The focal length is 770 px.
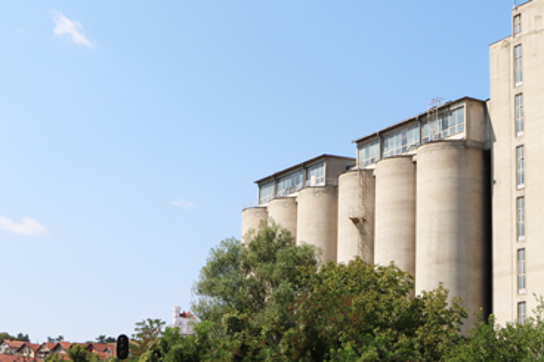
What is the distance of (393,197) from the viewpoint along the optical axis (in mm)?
69177

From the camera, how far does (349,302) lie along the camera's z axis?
126ft

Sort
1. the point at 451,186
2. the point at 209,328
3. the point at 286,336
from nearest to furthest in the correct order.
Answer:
1. the point at 286,336
2. the point at 209,328
3. the point at 451,186

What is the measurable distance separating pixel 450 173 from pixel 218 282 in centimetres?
2263

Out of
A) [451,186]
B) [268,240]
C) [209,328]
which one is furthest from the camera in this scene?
[451,186]

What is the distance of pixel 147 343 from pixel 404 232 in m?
33.5

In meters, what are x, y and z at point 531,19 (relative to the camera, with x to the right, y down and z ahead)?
(21.35, -13.18, 63.48)

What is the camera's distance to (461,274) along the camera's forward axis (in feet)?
206

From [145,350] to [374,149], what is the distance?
4393 cm

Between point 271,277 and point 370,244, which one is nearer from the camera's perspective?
point 271,277

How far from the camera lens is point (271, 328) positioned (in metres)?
37.9

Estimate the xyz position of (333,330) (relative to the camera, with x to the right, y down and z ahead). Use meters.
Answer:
(2.96, 7.18, 36.54)

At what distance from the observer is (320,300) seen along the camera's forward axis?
37.8m

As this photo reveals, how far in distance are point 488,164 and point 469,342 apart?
37.4m

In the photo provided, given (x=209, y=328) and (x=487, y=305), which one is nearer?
(x=209, y=328)

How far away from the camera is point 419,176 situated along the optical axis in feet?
219

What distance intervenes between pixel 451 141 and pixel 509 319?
16.1 m

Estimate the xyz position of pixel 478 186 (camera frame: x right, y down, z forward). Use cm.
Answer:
(1759, 51, 6500)

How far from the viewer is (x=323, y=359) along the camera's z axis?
3609cm

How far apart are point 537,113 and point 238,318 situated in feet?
109

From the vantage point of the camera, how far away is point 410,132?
243ft

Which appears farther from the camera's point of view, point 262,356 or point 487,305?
point 487,305

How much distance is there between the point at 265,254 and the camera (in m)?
54.0
